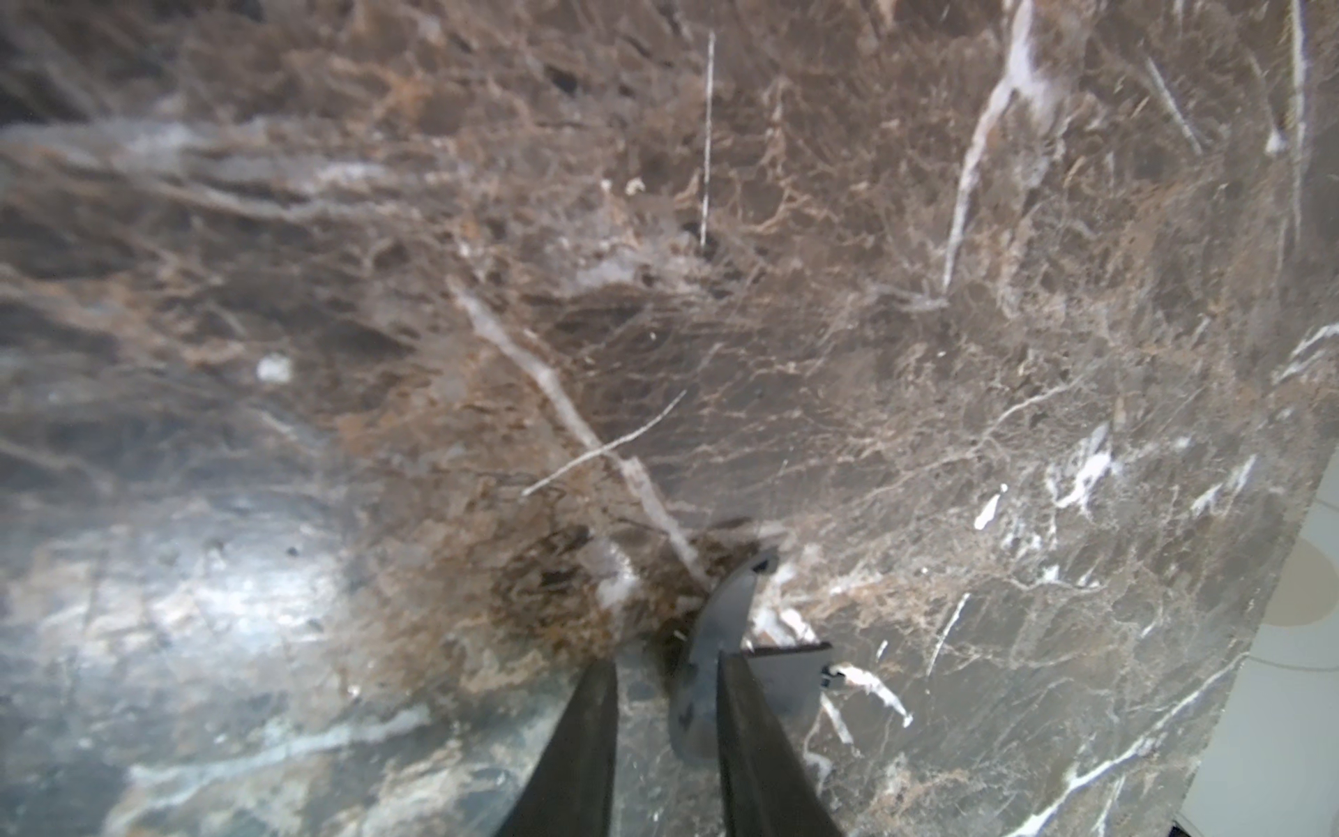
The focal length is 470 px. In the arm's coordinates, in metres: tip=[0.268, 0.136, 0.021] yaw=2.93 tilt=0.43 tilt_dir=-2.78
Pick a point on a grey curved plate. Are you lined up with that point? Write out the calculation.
Grey curved plate: pixel (724, 601)
Going straight down, the gripper lands at: (654, 649)
Error right in the picture: about 0.015 m
Error up in the picture: about 0.009 m
Picture right, in the arm's axes = (cos(yaw), sin(yaw)) = (cos(2.93), sin(2.93)) = (-0.978, 0.210)
Picture up, in the arm's axes = (-sin(yaw), cos(yaw)) = (-0.210, -0.978)
Move = error right * picture right + error up * picture up = 0.015 * (-0.978, 0.210) + 0.009 * (-0.210, -0.978) = (-0.017, -0.006) m
New position = tip + move = (0.268, 0.136) + (-0.017, -0.006) = (0.251, 0.130) m
Length of the move = sqrt((-0.017)^2 + (-0.006)^2) = 0.018 m
Lined up (within 0.02 m)? 0.018 < 0.02, so yes
